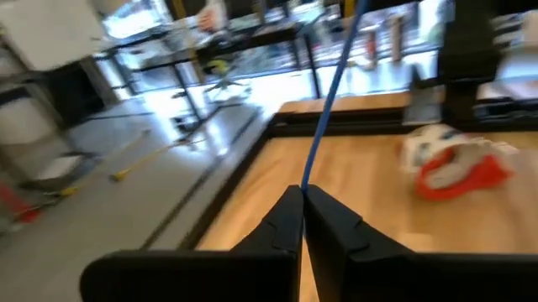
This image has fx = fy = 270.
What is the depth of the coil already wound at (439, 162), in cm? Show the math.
True size: about 12.9 cm
Edges: (401, 151), (501, 182)
Apparent size = sqrt((501 - 401)^2 + (182 - 151)^2) = 105 px
Depth = focal length * true size / apparent size = 270 * 12.9 / 105 = 33.2 cm
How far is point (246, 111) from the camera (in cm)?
295.2
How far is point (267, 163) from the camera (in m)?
0.542
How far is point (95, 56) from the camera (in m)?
3.693
